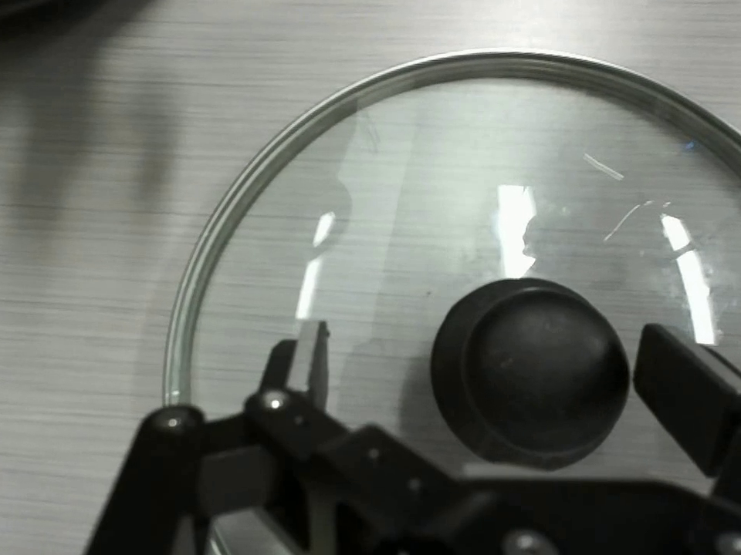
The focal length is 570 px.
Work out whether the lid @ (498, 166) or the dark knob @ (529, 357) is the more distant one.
lid
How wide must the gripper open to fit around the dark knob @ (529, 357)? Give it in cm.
5.9
